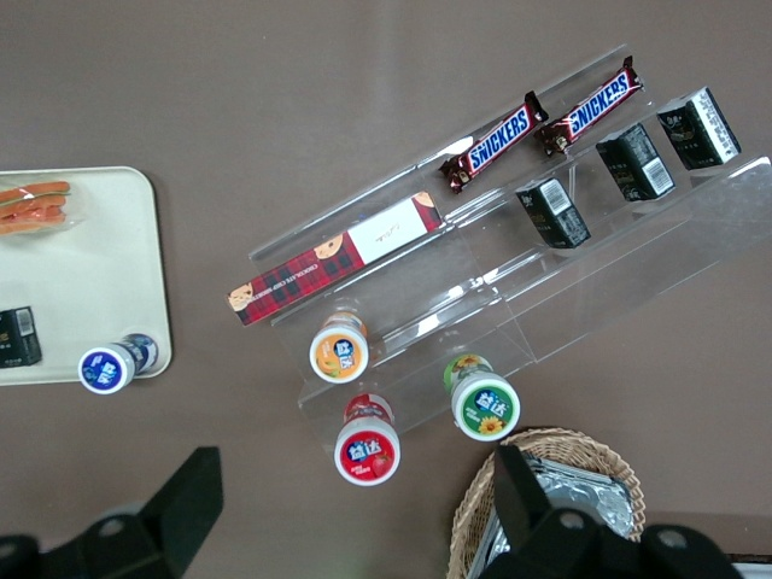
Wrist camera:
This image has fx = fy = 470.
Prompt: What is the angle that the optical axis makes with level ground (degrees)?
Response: 82

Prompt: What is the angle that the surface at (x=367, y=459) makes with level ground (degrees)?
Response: 3

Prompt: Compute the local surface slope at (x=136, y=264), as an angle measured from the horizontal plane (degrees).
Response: 0

